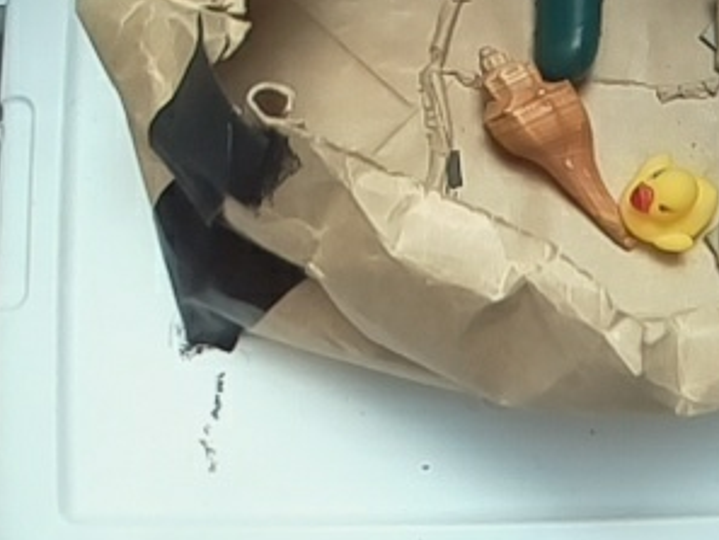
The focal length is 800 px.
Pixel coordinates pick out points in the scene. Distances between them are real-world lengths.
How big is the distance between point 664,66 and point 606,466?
150 mm

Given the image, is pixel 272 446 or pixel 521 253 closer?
pixel 521 253

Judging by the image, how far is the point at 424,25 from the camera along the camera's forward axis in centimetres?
31.3

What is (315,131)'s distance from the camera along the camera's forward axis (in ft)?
1.011

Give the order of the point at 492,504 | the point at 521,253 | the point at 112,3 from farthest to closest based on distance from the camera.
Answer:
the point at 492,504
the point at 112,3
the point at 521,253

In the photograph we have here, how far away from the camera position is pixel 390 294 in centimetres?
19.2

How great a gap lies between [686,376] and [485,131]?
0.151 metres

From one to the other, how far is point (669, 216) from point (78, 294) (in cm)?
21.6

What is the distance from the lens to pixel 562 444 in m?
0.272

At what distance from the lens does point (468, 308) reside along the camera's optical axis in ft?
0.607

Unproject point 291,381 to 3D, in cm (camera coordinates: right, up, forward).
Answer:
(-2.5, -4.0, 28.9)

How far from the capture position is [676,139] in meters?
0.292

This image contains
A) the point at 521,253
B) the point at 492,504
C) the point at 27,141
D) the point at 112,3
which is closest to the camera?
the point at 521,253

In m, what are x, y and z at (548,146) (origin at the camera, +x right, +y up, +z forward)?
(0.065, 0.043, 0.279)

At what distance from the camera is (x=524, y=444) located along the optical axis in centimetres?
27.3

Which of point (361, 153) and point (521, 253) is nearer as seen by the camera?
point (521, 253)

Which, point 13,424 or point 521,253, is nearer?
point 521,253

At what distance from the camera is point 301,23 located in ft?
1.047

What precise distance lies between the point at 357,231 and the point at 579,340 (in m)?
0.057

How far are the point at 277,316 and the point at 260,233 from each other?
0.144ft

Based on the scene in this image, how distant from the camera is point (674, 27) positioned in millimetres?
301

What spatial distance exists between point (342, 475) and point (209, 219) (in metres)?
0.115

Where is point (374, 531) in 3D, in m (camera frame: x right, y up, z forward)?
(0.004, -0.091, 0.273)
